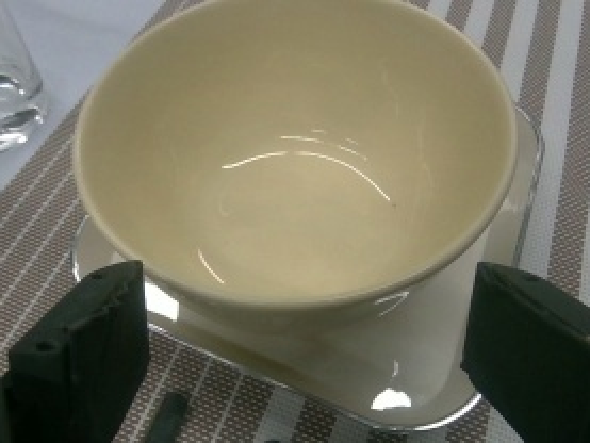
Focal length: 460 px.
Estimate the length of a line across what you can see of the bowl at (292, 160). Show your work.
True size ≈ 11.4 cm
Opposite edges: (75, 165), (514, 165)
Apparent size = 514 - 75 = 439 px
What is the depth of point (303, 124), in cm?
19.1
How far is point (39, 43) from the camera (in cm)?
27.0
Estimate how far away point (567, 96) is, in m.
0.216
